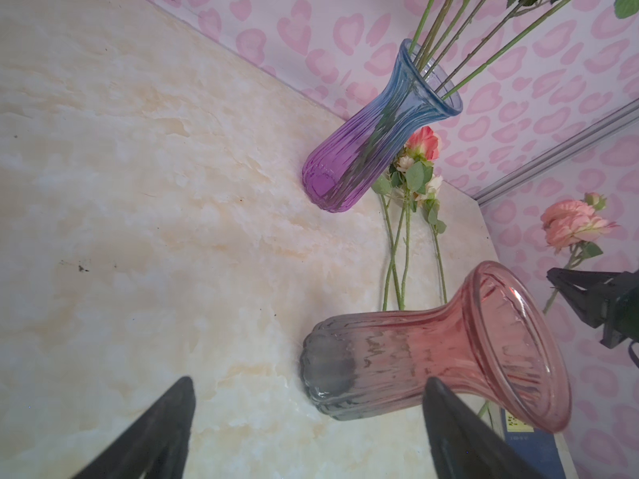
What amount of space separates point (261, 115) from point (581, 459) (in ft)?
3.03

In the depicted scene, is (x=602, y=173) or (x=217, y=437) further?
(x=602, y=173)

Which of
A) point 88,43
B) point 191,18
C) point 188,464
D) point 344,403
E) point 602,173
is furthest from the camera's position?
point 602,173

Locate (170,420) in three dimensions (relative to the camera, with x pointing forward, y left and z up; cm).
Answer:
(7.5, 4.3, -4.9)

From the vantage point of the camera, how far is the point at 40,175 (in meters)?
0.24

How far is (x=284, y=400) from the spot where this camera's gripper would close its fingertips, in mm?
226

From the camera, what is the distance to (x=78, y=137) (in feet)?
0.90

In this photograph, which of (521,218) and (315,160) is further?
(521,218)

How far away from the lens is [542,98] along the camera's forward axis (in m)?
0.64

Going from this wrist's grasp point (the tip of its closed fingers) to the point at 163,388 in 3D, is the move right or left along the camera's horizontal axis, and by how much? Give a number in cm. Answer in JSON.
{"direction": "left", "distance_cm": 13.3}

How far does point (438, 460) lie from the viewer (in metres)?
0.09

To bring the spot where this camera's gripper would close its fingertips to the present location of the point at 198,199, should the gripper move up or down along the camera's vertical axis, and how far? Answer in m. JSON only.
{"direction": "up", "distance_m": 0.097}

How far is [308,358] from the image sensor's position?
0.30m

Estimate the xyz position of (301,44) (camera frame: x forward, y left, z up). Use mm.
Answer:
(512, 35, 349)

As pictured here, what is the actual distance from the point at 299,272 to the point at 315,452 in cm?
19.1

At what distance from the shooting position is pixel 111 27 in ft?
1.16

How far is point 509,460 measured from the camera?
63mm

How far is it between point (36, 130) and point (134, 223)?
0.412 ft

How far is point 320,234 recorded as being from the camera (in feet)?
1.38

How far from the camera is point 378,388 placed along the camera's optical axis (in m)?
0.23

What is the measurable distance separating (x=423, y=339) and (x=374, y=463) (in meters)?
0.20

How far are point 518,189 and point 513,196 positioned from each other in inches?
0.87

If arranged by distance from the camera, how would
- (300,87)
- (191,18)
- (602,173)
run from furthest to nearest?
(602,173) > (300,87) > (191,18)

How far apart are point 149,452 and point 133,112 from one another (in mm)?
374

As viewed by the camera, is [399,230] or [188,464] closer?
[188,464]

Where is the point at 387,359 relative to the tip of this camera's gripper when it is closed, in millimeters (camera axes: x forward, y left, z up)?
(137, -63, -44)

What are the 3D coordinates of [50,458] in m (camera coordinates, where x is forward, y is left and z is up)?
(0.179, 0.190, -0.144)
